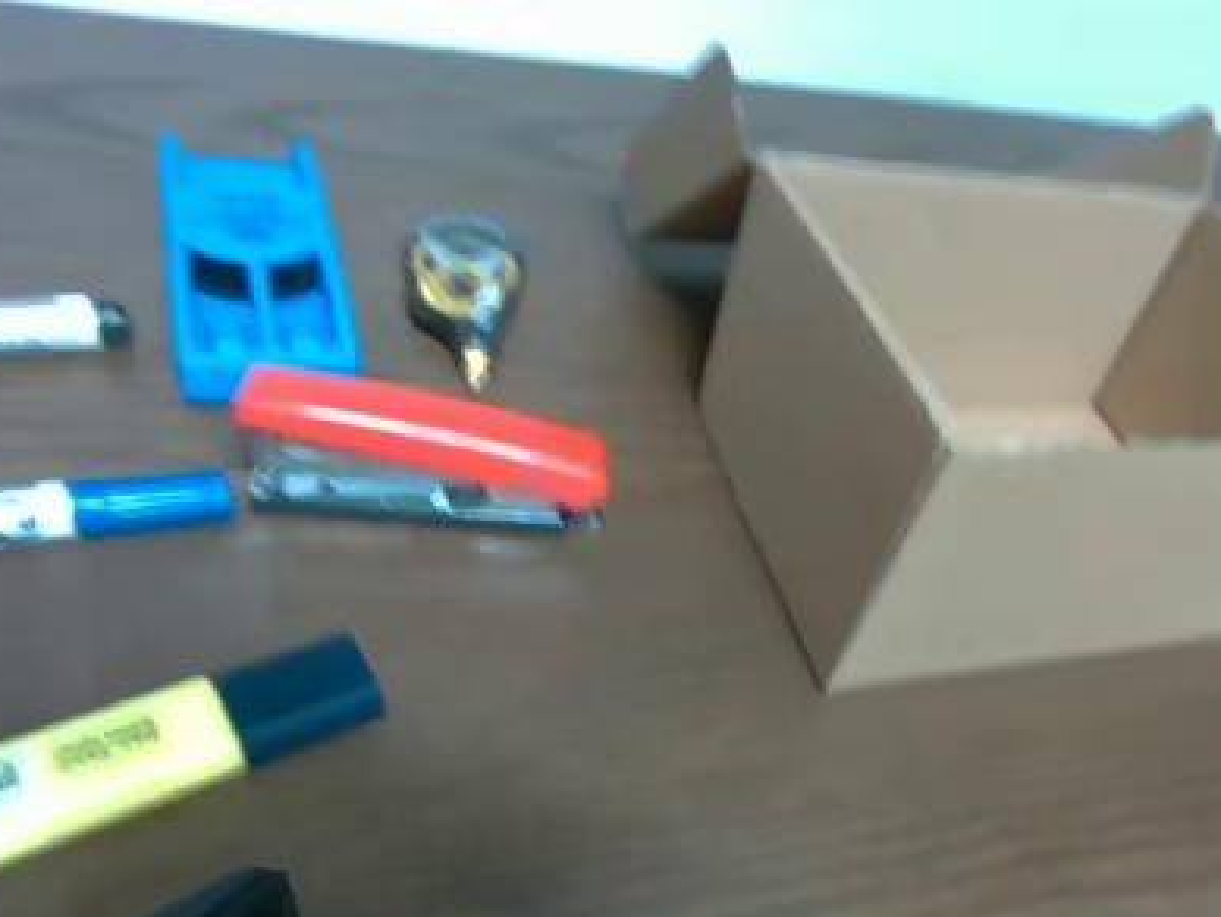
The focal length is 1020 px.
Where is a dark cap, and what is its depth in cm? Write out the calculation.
Pixel: (299, 695)
Endpoints: (283, 654), (318, 738)
Size in the image = √((318 − 283)² + (738 − 654)²) = 91 px
True size ≈ 2.3 cm
Depth = focal length × true size / size in the image = 1020 × 2.3 / 91 = 25.8 cm
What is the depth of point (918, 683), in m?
0.316
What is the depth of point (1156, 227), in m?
0.387
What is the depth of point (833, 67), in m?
0.647
